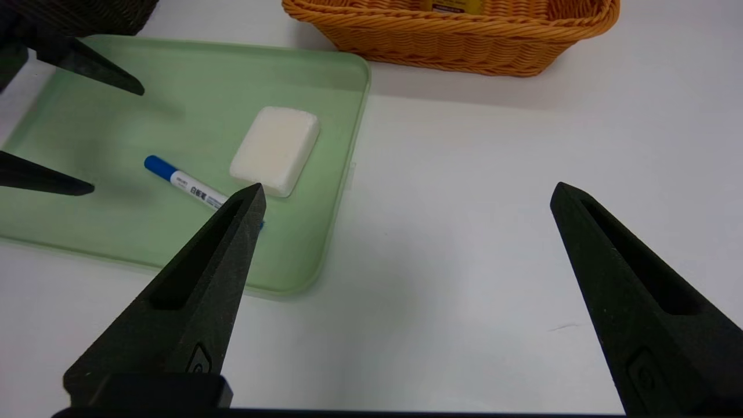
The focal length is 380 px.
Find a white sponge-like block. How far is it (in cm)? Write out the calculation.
Location: (269, 160)
Edges: (247, 133), (305, 161)
Span in the image = √((305 − 247)² + (161 − 133)²) = 64 px
Physical span ≈ 6.2 cm
Depth = focal length × physical span ÷ span in the image = 380 × 6.2 ÷ 64 = 36.8 cm
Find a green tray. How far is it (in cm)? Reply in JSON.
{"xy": [89, 132], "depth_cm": 41.4}
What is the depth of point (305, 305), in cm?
31.5
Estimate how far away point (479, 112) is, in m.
0.38
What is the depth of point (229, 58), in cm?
44.0
